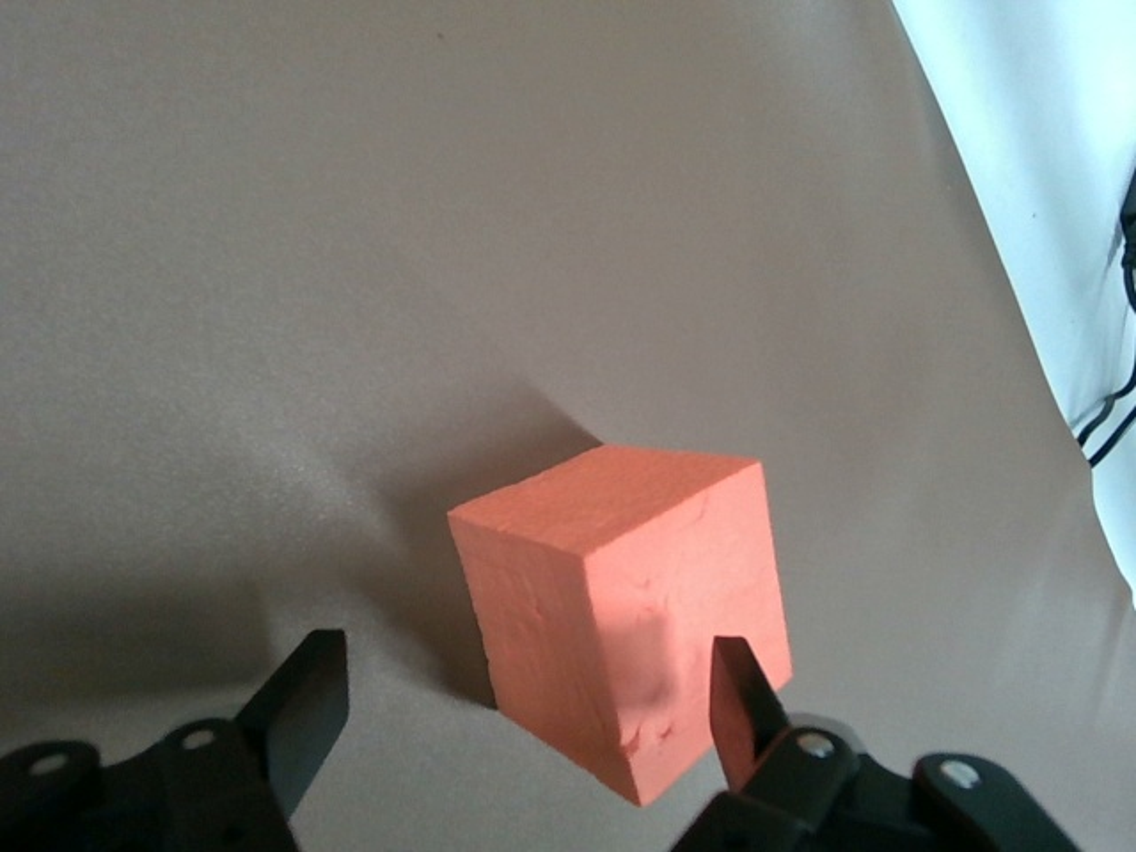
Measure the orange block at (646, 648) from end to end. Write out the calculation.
Physical span ≈ 8.8 cm
Edges: (593, 449), (680, 775)
Apparent span = sqrt((680 - 593)^2 + (775 - 449)^2) = 337 px
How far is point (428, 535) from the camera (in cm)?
17.5
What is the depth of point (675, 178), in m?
0.228
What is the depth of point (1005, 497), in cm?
40.6
